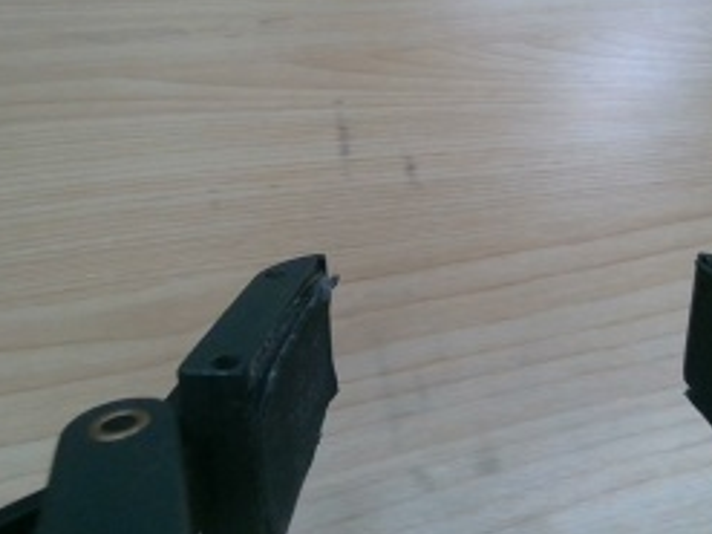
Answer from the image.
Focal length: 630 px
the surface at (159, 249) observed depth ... 7.6 in
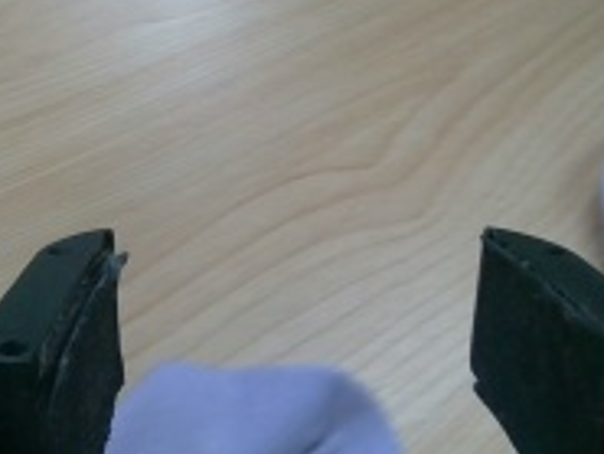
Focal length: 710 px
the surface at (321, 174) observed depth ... 9.5 in
